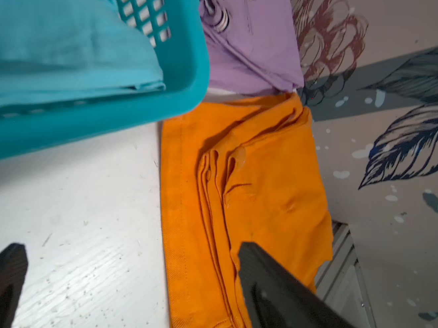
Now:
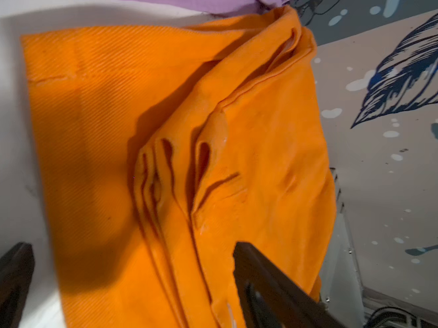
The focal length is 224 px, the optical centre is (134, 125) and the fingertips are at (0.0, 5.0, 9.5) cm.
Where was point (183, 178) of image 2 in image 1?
[221, 174]
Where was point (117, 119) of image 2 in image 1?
[195, 139]
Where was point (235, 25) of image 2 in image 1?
[256, 102]
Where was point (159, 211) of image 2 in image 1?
[208, 186]
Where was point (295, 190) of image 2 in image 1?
[293, 212]
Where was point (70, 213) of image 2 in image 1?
[170, 176]
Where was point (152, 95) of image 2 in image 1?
[209, 132]
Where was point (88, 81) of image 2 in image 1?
[185, 122]
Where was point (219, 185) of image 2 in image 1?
[239, 185]
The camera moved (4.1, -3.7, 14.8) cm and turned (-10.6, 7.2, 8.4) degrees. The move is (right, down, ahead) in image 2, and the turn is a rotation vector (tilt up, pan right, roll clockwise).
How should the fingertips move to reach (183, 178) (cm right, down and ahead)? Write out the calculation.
In image 1: (221, 174)
Lens distortion: small
Corrected for the turn = (221, 174) rotated by (10.6, -7.2, -8.4) degrees = (192, 120)
Shift in y = 120 - 178 = -58 px
Pixels from centre = 120 - 125 = -5 px
Depth = (focal length · move down - pixels from centre · move ahead) / shift = (224 · (-3.7) - (-5) · 14.8) / (-58) = (-828.8 - (-74)) / (-58) = -754.8 / (-58) = 13.0 cm
Right of the camera ≈ 2.9 cm
Down from the camera ≈ 2.9 cm
Offset = (right, down, depth) - fingertips = (2.9, 2.9, 13.0) - (0.0, 5.0, 9.5) = (2.9, -2.1, 3.5) cm
Would closing now pinch that exact spot? no
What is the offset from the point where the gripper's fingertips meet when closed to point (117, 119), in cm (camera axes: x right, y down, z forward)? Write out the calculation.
In image 1: (195, 139)
Lens distortion: small
Corrected for the turn = (195, 139) rotated by (10.6, -7.2, -8.4) degrees = (164, 91)
Shift in x = 164 - 117 = 47 px
Pixels from centre = 164 - 134 = 30 px
Depth = (focal length · move right - pixels from centre · move ahead) / shift = (224 · 4.1 - 30 · 14.8) / 47 = (918.4 - 444) / 47 = 474.4 / 47 = 10.1 cm
Right of the camera = (x - centre x) · depth / focal length = (117 - 134) · 10.1 / 224 = -0.8 cm
Down from the camera = (y - centre y) · depth / focal length = (119 - 125) · 10.1 / 224 = -0.3 cm
Offset = (right, down, depth) - fingertips = (-0.8, -0.3, 10.1) - (0.0, 5.0, 9.5) = (-0.8, -5.3, 0.6) cm
Would closing now pinch that exact spot? no
